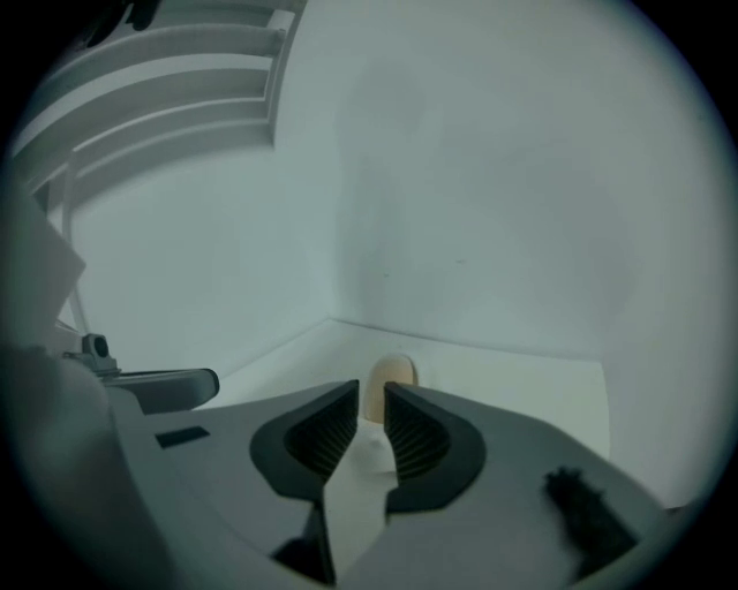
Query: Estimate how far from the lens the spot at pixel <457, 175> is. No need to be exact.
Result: 0.20 m
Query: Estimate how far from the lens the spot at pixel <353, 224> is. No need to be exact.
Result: 0.40 m
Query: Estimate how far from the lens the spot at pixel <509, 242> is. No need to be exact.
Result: 0.19 m
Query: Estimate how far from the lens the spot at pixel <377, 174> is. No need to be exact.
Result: 0.30 m
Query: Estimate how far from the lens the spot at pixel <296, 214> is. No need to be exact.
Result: 0.60 m
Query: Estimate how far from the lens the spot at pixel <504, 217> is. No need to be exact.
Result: 0.18 m
